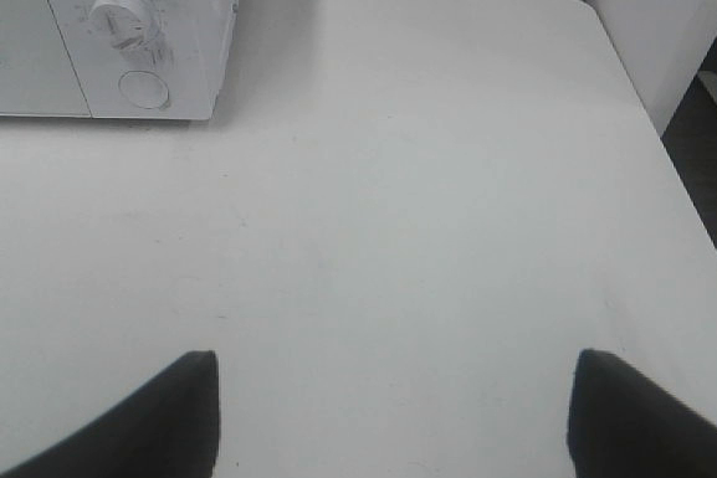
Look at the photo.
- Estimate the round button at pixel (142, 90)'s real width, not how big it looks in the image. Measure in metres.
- 0.036 metres
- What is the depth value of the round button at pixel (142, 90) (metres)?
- 0.478 metres
